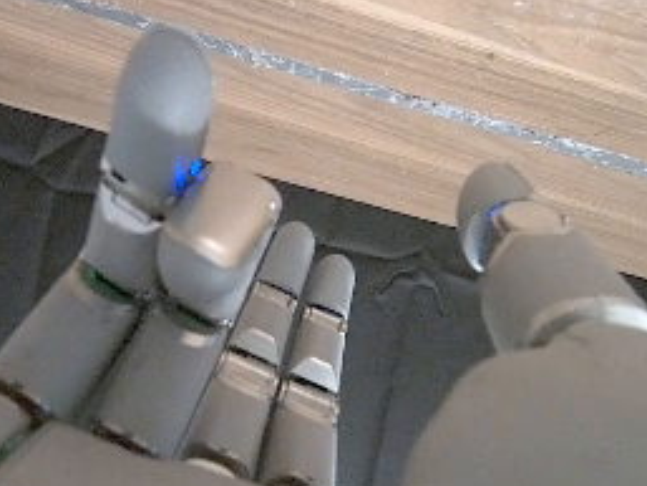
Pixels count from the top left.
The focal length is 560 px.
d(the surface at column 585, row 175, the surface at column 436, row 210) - 171 millimetres
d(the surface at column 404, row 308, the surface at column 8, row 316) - 410 millimetres
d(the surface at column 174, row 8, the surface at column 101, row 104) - 197 millimetres
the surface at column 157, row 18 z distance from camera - 325 millimetres
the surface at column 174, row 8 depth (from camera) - 311 millimetres
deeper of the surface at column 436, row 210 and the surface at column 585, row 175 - the surface at column 436, row 210
